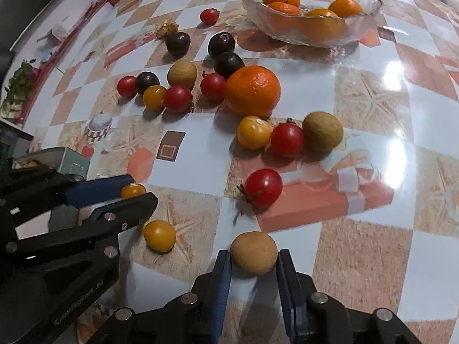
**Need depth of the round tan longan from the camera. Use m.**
0.112 m

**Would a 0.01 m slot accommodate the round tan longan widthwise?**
no

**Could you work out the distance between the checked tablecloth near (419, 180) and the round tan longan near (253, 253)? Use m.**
0.126 m

